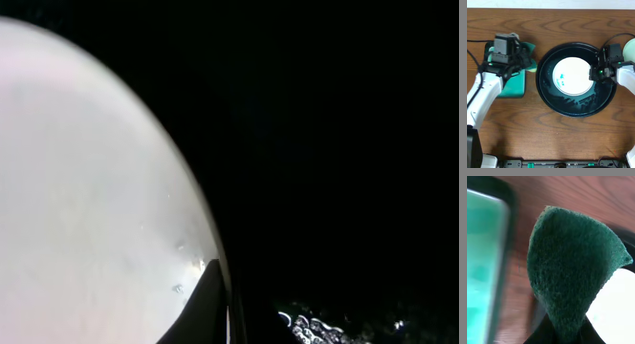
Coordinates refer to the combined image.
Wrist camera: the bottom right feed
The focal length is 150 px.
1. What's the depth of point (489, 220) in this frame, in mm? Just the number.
207
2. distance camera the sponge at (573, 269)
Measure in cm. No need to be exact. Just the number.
7
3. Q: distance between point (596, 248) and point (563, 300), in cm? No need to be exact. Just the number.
3
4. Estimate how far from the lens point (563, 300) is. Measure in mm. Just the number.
69
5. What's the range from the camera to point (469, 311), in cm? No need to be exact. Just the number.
19
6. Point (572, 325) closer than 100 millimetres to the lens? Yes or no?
Yes.
